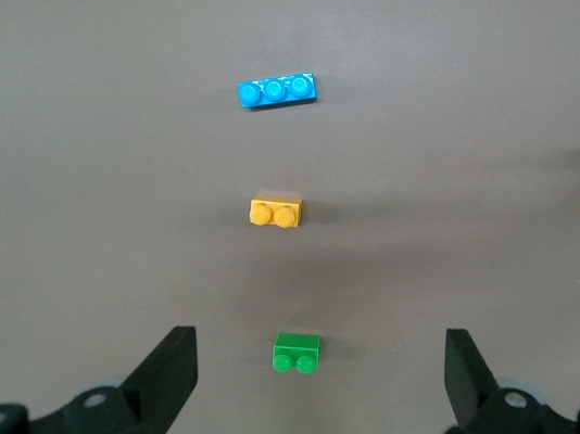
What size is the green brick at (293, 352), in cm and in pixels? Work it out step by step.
Real size ~ 6.1 cm
Edge pixels: (274, 351), (318, 355)
Apparent size = sqrt((318 - 274)**2 + (355 - 351)**2) = 44 px
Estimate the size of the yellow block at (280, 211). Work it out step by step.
Real size ~ 6.4 cm
Edge pixels: (250, 209), (299, 213)
Apparent size = sqrt((299 - 250)**2 + (213 - 209)**2) = 49 px
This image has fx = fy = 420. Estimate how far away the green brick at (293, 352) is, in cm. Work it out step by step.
Distance = focal length * real size / apparent size = 420 * 6.1 / 44 = 58.2 cm
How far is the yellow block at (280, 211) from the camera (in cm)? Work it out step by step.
Distance = focal length * real size / apparent size = 420 * 6.4 / 49 = 54.9 cm
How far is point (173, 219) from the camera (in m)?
0.59
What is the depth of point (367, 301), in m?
0.61
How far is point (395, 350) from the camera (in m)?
0.62
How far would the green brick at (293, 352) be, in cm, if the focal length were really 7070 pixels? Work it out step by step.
Distance = focal length * real size / apparent size = 7070 * 6.1 / 44 = 980.2 cm
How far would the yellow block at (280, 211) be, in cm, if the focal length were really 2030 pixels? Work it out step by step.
Distance = focal length * real size / apparent size = 2030 * 6.4 / 49 = 265.1 cm
